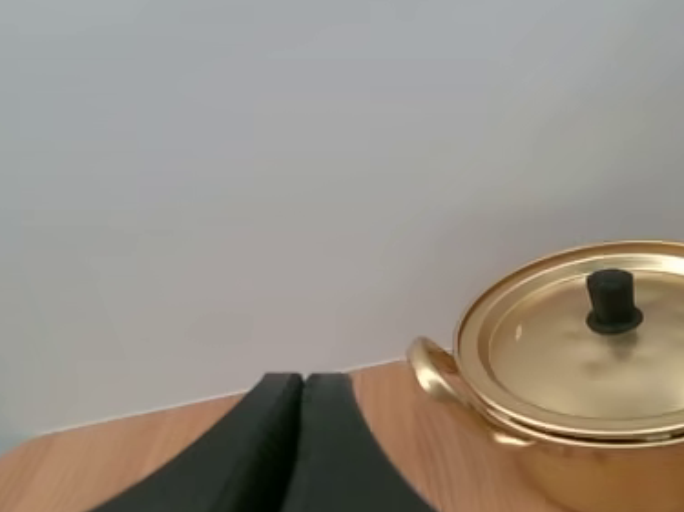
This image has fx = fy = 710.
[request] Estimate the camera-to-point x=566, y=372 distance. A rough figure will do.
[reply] 34cm
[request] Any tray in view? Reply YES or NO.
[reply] NO
